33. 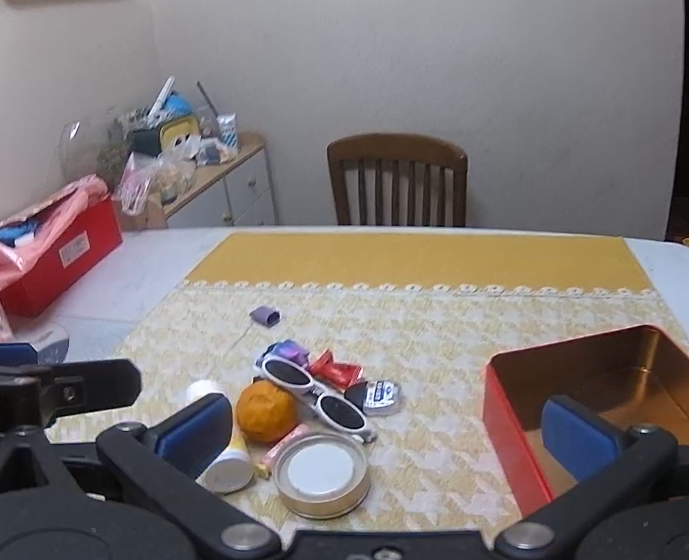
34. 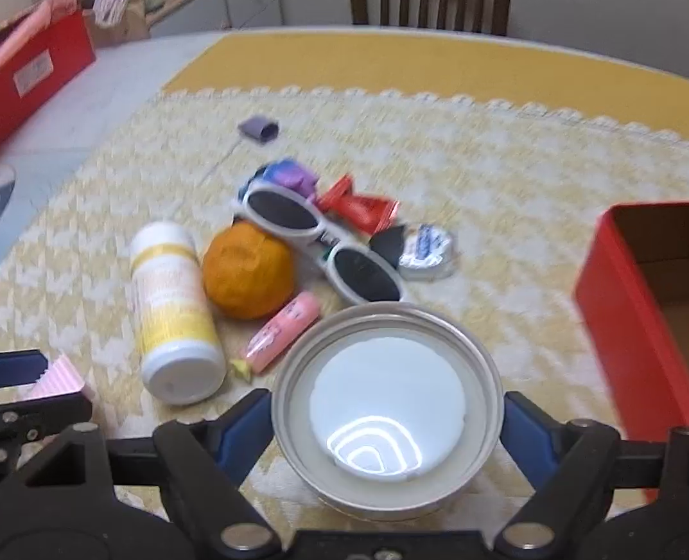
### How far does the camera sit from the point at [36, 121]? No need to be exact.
The point at [36, 121] sits about 55 centimetres away.

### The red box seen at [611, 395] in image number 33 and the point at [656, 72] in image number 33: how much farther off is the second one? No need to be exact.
That's about 68 centimetres.

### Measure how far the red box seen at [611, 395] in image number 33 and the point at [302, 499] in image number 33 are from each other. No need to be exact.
roughly 30 centimetres

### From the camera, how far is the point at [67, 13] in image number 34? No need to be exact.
It's about 57 centimetres away.

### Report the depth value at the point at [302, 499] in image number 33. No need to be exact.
Somewhere near 33 centimetres.

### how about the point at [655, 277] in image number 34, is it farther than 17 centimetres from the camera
Yes.

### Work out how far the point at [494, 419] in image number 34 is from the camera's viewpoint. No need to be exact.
I'd estimate 12 centimetres.

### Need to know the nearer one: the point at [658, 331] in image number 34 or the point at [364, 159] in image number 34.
The point at [658, 331] in image number 34 is nearer the lens.

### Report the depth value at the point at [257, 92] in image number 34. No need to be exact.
Its depth is about 48 centimetres.

